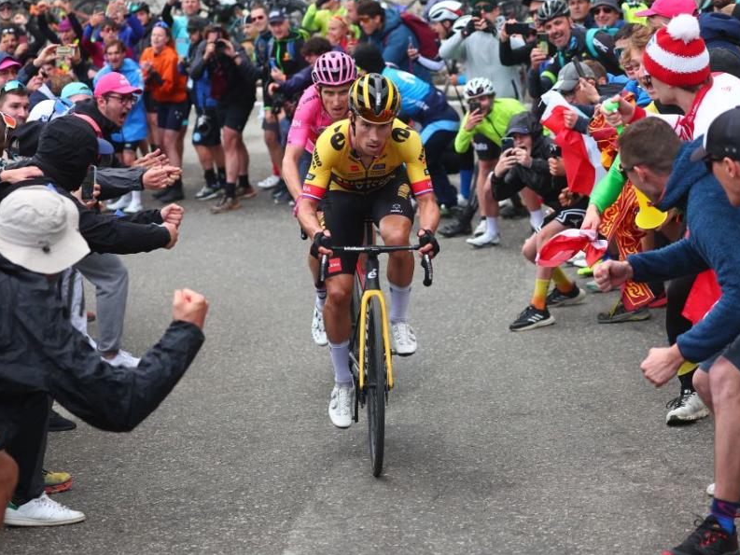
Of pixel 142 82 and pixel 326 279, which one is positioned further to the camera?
pixel 142 82

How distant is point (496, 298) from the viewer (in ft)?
29.2

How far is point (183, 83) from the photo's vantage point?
13.5 metres

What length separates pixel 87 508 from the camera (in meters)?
5.46

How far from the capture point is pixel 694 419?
6.08 metres

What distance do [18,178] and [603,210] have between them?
3369 mm

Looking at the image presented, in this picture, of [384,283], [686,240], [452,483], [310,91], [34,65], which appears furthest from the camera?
[34,65]

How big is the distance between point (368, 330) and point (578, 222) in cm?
273

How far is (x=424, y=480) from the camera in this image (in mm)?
5562

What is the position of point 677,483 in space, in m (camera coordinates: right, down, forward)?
(1.49, 1.00, 5.33)

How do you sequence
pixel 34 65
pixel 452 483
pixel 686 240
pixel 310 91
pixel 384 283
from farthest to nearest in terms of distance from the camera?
pixel 34 65 → pixel 384 283 → pixel 310 91 → pixel 452 483 → pixel 686 240

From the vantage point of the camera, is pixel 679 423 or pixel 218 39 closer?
pixel 679 423

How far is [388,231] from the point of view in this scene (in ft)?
20.3

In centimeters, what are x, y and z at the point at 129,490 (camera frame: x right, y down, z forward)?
(-123, 108, 566)

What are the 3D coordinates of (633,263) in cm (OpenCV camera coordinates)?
(114, -6, 478)

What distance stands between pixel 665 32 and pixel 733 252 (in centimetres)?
195

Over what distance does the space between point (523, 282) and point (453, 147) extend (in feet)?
8.62

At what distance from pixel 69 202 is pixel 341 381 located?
2.61 m

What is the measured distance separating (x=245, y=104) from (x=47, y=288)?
9221 millimetres

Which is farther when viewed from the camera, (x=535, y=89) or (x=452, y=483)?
(x=535, y=89)

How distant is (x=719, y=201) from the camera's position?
14.0 feet

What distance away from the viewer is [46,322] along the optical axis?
151 inches

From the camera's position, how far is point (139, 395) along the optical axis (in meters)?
3.90
